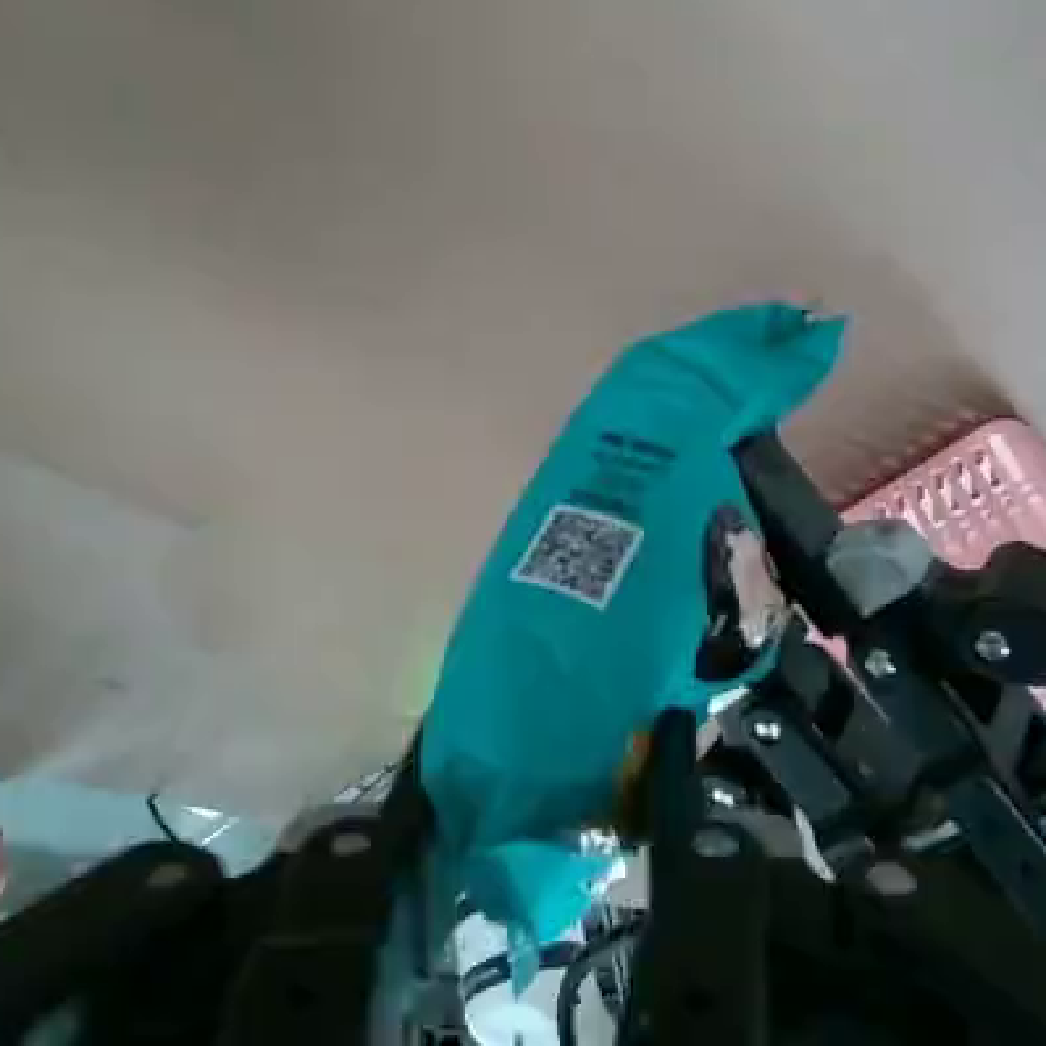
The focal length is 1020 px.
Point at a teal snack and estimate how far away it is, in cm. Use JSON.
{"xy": [579, 626], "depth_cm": 14.0}
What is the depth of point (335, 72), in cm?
46.8
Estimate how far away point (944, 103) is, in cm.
55.3
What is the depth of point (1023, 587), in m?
0.23
